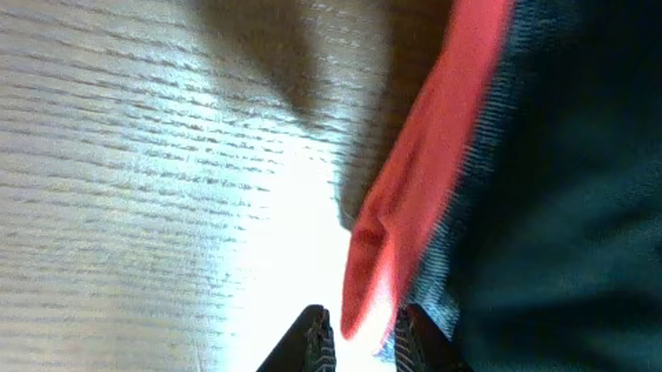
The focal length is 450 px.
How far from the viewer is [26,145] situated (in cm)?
11.5

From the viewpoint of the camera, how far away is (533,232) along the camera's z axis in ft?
0.457

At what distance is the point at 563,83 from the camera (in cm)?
12.2

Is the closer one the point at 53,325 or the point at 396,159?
the point at 396,159

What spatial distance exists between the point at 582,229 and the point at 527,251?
0.019 m

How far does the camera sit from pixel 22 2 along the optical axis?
9.7cm

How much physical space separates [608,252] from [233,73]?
0.130 meters

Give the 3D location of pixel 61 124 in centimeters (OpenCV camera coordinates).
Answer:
(-6.5, -1.5, 11.2)

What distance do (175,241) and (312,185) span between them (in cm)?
4.3

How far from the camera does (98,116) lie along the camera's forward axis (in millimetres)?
112

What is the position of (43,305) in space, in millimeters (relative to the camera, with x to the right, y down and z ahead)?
(-86, 36, 142)

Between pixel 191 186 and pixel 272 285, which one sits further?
pixel 272 285

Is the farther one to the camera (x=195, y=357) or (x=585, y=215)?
(x=195, y=357)

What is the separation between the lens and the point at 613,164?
0.422 feet

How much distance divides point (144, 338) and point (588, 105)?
157 mm

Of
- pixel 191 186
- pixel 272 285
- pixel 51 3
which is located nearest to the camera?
pixel 51 3

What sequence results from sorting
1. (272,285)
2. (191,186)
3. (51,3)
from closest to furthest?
(51,3) < (191,186) < (272,285)

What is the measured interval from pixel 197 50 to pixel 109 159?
0.124 ft

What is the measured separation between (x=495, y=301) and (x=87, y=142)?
5.18 inches

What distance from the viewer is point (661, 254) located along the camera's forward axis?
14.4cm

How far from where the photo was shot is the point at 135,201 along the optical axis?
0.411 ft

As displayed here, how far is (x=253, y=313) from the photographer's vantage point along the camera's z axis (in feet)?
0.494

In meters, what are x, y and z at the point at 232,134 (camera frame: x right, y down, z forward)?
(-0.025, -0.013, 0.116)
